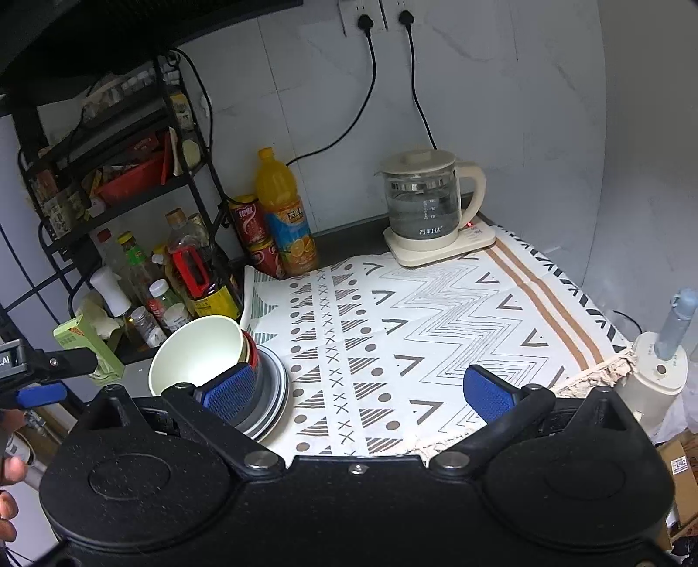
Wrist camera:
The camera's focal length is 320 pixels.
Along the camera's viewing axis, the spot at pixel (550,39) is 55 cm out.
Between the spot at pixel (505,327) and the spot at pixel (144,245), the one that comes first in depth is the spot at pixel (505,327).
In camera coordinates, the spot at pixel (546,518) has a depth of 4 cm.
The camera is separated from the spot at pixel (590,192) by 85 cm.
